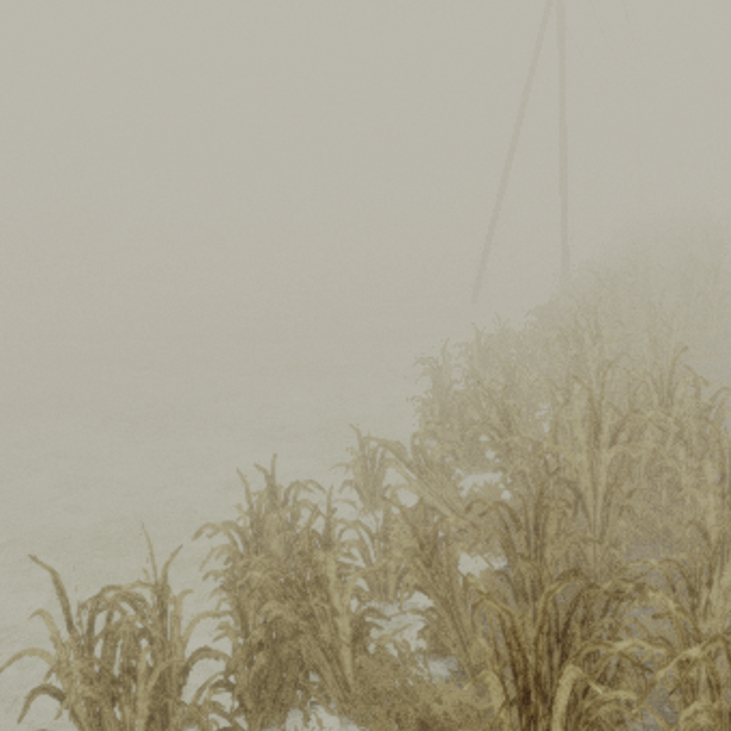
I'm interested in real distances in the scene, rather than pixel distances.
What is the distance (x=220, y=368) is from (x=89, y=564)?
14864 mm

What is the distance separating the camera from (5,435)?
17.2 meters

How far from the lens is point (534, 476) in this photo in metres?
6.26

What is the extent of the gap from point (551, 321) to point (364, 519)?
8935mm

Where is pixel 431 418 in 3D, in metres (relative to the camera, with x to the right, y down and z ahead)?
(1.00, 0.88, 10.94)

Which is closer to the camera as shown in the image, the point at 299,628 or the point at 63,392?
the point at 299,628

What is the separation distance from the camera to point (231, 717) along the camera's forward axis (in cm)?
485

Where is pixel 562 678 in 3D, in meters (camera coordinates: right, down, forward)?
(0.74, 1.18, 2.50)

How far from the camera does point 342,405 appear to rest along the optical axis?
673 inches

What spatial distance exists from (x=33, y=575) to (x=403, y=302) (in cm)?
2938

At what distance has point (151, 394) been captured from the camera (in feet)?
67.7

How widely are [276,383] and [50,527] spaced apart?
10.3 metres

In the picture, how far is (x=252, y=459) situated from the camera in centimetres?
1348

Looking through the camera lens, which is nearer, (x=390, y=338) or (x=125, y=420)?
(x=125, y=420)

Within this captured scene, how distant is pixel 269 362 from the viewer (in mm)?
24037

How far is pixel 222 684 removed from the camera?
15.7 ft

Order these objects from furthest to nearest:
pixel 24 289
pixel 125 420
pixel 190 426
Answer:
pixel 24 289
pixel 125 420
pixel 190 426

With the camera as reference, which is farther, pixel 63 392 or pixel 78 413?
pixel 63 392

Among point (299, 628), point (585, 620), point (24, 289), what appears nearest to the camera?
point (585, 620)

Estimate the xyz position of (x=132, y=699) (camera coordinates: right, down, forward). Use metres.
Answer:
(-1.64, 2.34, 4.43)
